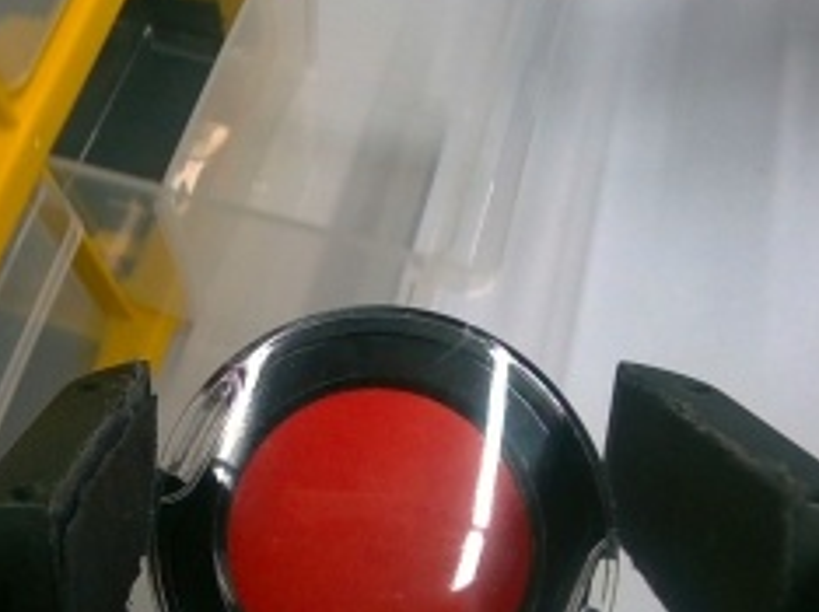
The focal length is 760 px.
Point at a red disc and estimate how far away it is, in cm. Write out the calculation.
Location: (379, 533)
Edge pixels: (229, 543), (530, 543)
Size in the image = 530 − 229 = 301 px
Actual size ≈ 3.4 cm
Depth = focal length × actual size ÷ size in the image = 760 × 3.4 ÷ 301 = 8.6 cm
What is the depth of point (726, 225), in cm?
28.7
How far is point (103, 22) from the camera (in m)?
0.187
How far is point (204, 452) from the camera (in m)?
0.089
